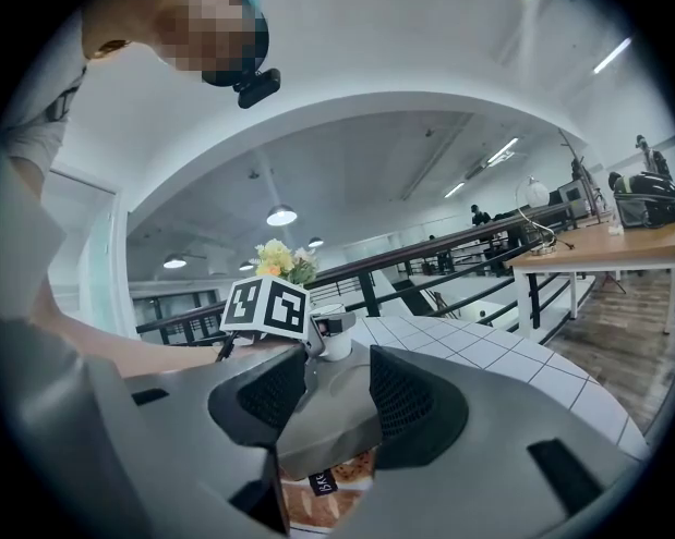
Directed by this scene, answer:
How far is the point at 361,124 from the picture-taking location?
2167 millimetres

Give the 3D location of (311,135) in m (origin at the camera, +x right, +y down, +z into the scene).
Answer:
(-0.420, -2.129, 2.175)

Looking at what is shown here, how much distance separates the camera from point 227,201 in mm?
2920

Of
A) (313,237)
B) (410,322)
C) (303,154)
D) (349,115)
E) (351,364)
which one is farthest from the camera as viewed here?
(313,237)

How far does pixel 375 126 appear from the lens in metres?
2.261

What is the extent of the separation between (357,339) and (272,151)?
9.799 ft

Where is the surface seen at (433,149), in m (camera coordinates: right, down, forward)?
(2.235, -2.802, 3.013)

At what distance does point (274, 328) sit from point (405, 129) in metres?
3.699

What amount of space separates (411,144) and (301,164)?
2.332 m

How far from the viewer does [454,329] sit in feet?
1.053

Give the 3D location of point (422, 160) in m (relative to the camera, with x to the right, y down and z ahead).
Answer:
(2.112, -2.716, 3.387)

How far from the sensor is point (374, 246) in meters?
5.228

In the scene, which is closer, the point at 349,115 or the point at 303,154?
the point at 349,115

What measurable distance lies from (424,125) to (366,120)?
1.231 metres

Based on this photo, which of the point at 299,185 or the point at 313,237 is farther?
the point at 313,237

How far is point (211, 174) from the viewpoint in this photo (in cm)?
211.9

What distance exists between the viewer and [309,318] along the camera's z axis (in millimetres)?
199

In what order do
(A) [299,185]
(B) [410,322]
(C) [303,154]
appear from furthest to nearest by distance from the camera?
(A) [299,185] → (C) [303,154] → (B) [410,322]

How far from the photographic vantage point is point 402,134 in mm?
2500

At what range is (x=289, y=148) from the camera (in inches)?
90.62

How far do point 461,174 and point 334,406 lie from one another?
6.381 meters

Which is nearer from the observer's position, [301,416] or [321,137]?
[301,416]

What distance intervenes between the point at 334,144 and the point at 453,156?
10.578 ft
